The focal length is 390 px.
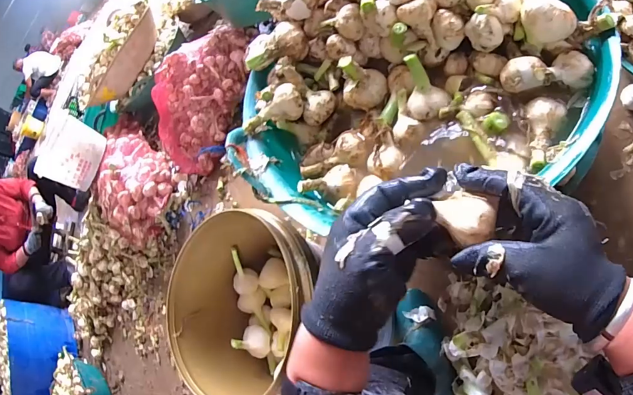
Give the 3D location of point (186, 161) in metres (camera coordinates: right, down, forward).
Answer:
(-0.448, -0.126, 1.258)

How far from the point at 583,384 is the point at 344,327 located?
0.634 feet

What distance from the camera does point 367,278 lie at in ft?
0.852

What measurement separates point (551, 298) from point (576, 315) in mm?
20

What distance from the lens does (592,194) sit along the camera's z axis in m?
0.600

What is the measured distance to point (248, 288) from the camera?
0.719m

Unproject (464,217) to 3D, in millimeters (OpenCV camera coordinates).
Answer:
(103, 13, 254)

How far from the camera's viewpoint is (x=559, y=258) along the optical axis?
19.7cm

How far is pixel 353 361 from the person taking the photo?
0.281m

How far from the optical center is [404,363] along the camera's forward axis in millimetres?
530

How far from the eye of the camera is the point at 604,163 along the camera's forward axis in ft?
1.952

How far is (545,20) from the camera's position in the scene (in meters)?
0.350

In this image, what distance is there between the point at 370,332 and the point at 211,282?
1.519 feet

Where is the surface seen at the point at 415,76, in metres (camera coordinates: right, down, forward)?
(0.120, -0.159, 0.472)

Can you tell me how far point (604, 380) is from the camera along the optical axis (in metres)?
0.201
